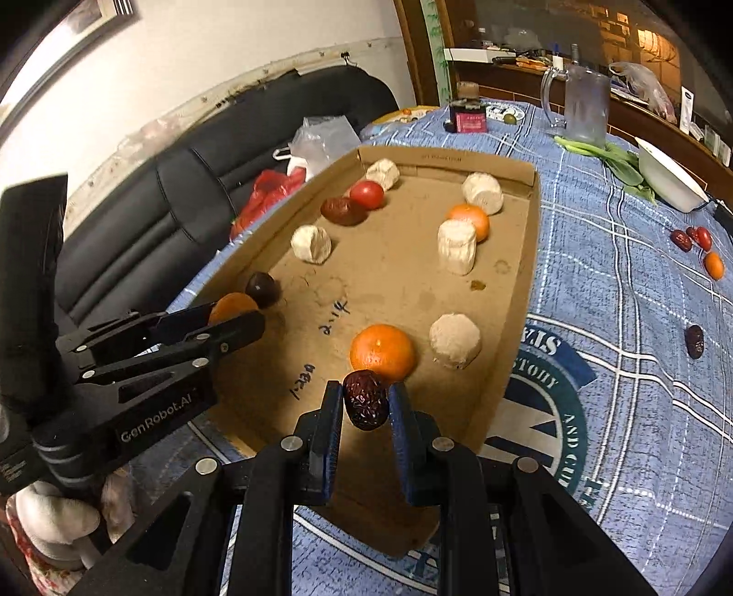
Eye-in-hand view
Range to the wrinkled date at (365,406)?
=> 11.2 centimeters
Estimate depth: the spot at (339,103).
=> 91.3 centimeters
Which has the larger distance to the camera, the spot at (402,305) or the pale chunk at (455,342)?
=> The spot at (402,305)
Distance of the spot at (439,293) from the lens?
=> 18.2 centimeters
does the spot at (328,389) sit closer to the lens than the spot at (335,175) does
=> Yes
